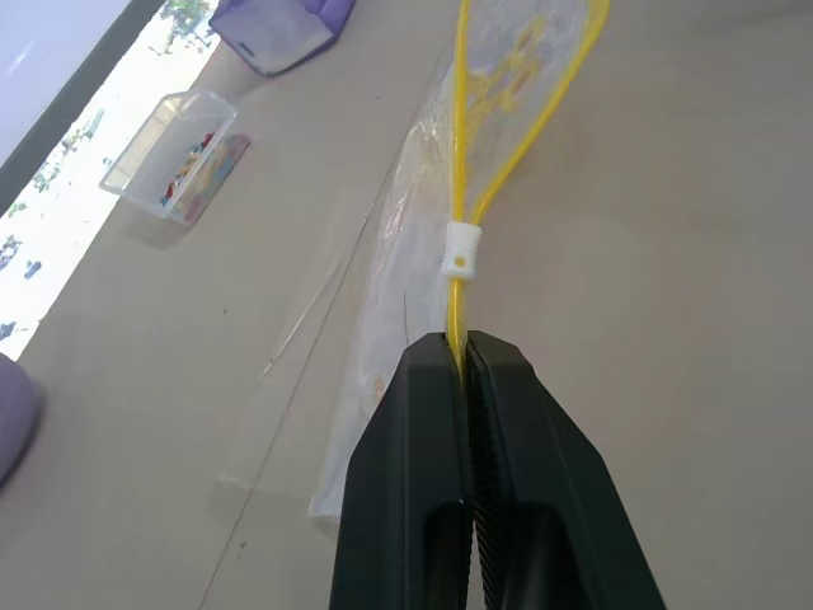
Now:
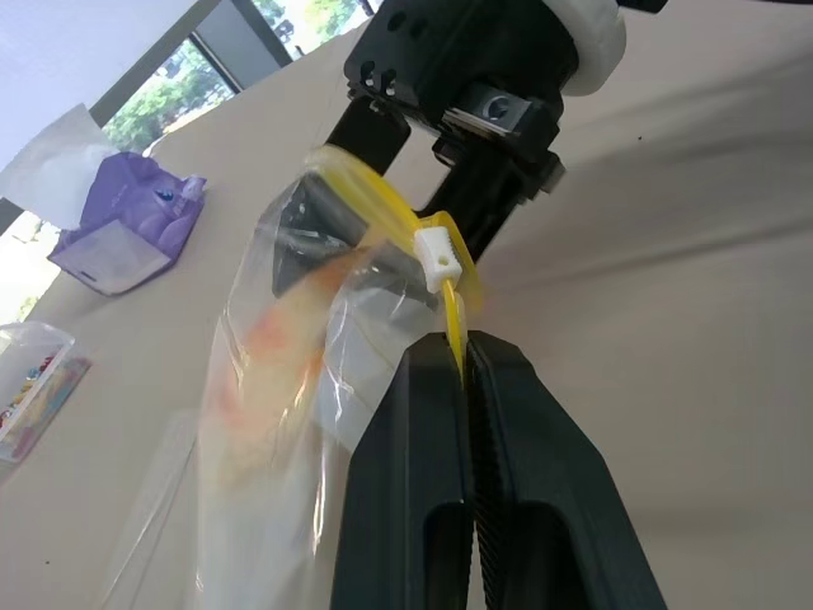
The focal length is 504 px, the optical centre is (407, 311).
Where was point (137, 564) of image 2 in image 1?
[315, 320]
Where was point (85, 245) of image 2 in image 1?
[246, 11]
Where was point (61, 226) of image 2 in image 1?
out of view
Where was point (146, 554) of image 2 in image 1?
[323, 312]
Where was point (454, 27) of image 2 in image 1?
out of view
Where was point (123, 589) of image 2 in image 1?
[302, 339]
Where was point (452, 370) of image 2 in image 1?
on the gripper
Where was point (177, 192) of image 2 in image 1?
out of view
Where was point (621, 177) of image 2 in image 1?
out of view
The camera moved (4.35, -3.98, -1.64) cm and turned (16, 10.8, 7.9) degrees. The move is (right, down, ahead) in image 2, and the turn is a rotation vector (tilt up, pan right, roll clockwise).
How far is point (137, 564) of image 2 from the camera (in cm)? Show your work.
In image 1: (315, 320)
Lens distortion: small
Corrected for the turn = (315, 320) rotated by (-16, -10.8, -7.9) degrees = (217, 491)
Parallax in x = 217 - 137 = 80 px
Pixels from centre = 217 - 407 = -190 px
Depth = (focal length * move right - pixels from centre * move ahead) / parallax = (504 * 4.35 - (-190) * (-1.64)) / 80 = (2192.4 - 311.6) / 80 = 1880.8 / 80 = 23.5 cm
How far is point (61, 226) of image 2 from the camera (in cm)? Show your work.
In image 1: out of view, so can't triangulate
Depth by eye ≈ 37.2 cm
